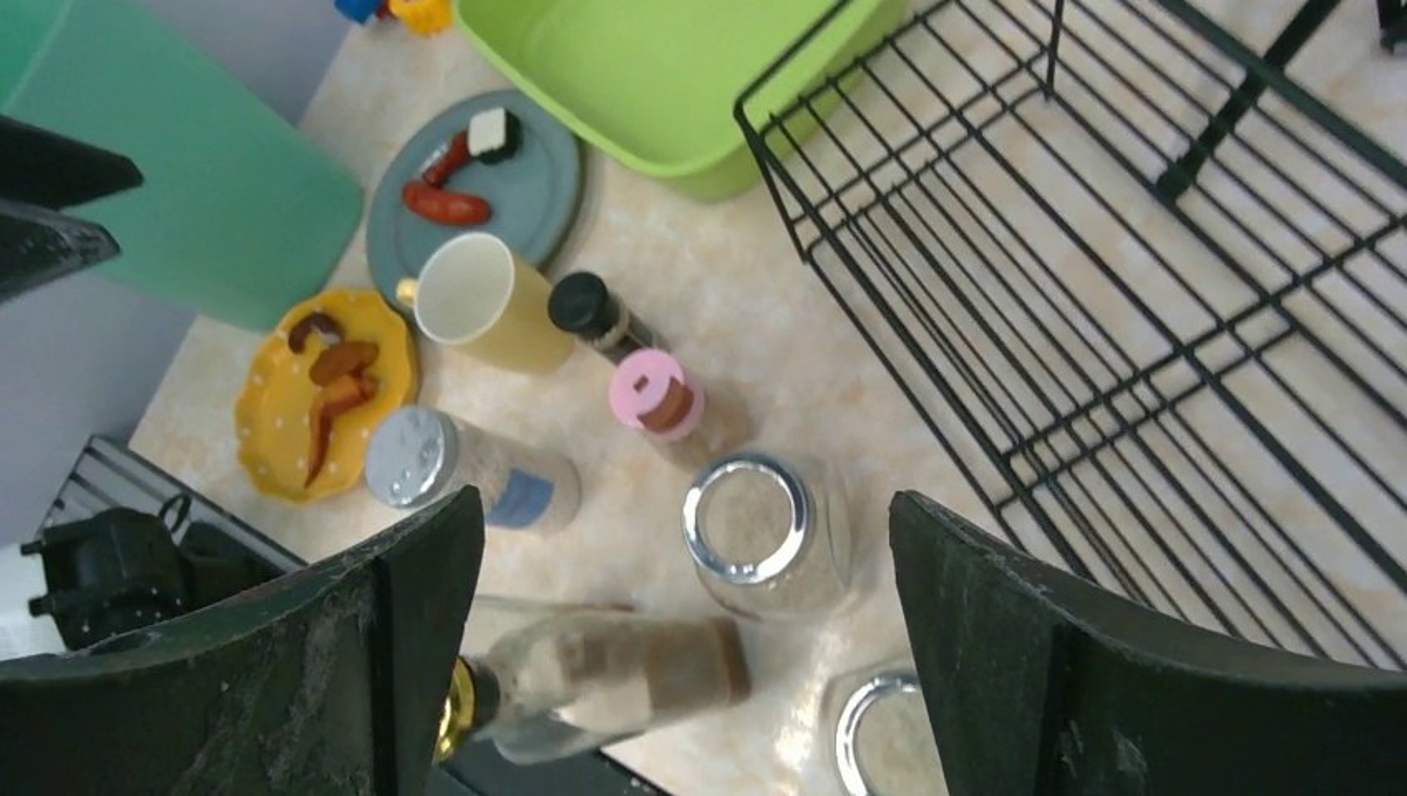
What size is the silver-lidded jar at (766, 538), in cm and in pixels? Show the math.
Real size ≈ 9.1 cm
Edges: (766, 453), (766, 617)
Size in pixels = 617 − 453 = 164 px
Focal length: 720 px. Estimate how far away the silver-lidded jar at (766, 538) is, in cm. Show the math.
Distance = focal length × real size / size in pixels = 720 × 9.1 / 164 = 40.0 cm
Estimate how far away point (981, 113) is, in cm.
49.6
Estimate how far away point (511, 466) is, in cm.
44.4
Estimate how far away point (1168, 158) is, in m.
0.43
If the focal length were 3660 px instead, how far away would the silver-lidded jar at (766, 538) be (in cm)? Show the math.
Distance = focal length × real size / size in pixels = 3660 × 9.1 / 164 = 203.1 cm
